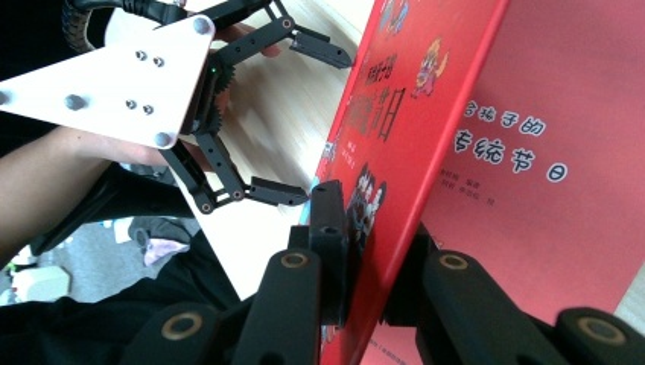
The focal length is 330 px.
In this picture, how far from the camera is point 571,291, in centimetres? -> 16.0
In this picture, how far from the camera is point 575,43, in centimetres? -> 16.1
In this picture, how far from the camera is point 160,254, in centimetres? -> 134.4
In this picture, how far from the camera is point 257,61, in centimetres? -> 27.3
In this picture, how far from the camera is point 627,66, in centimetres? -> 15.0
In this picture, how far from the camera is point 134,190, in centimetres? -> 47.4
